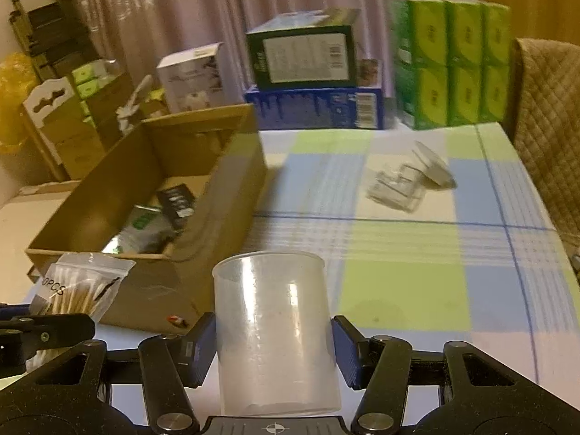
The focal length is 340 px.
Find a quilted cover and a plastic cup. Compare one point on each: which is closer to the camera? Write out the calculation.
Quilted cover: pixel (557, 124), depth: about 57.9 cm
Plastic cup: pixel (274, 329), depth: about 12.3 cm
Comparison: 12.3 < 57.9
Answer: plastic cup
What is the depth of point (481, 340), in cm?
29.8
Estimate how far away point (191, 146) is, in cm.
58.1
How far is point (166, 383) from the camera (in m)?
0.071
